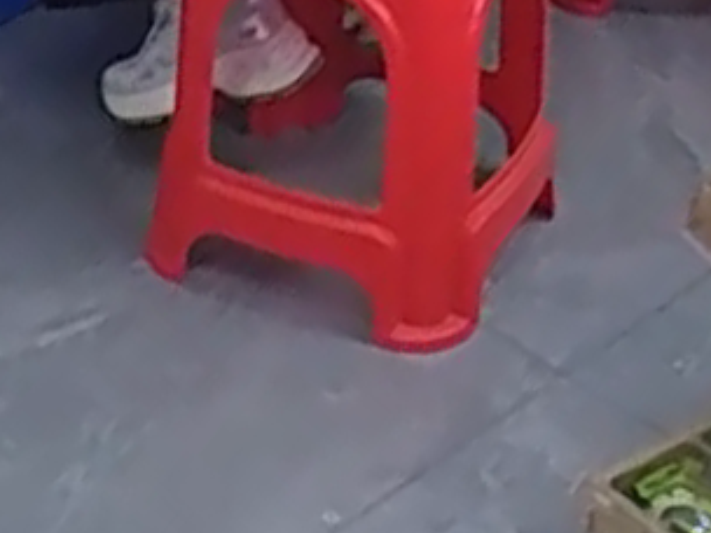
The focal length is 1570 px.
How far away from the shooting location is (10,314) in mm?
1603

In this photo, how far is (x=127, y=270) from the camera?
5.501 ft

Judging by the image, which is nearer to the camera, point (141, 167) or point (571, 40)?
point (141, 167)

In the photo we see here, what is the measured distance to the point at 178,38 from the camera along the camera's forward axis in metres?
1.572

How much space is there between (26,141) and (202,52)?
0.349m

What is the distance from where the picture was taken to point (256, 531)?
1391 mm

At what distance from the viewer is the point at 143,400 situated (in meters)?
1.503

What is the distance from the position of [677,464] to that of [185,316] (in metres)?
0.688

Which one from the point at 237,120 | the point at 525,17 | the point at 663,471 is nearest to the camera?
the point at 663,471

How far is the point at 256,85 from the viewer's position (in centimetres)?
159.8

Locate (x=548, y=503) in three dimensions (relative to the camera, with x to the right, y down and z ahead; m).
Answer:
(0.167, 0.206, 1.376)

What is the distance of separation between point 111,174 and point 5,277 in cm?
16.6

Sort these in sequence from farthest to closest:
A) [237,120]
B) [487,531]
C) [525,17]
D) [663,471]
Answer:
[237,120] > [525,17] > [487,531] > [663,471]

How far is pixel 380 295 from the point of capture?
1.583 m

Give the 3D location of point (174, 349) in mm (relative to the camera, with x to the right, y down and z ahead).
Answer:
(-180, 83, 1552)

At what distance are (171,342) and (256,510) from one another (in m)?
0.232

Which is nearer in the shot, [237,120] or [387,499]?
[387,499]

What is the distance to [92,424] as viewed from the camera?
4.872 ft

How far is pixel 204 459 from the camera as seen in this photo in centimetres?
144.9

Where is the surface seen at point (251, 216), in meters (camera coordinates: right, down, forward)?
(-0.105, -0.050, 1.575)

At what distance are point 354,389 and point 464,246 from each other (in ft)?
0.608

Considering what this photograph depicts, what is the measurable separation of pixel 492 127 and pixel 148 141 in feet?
1.225
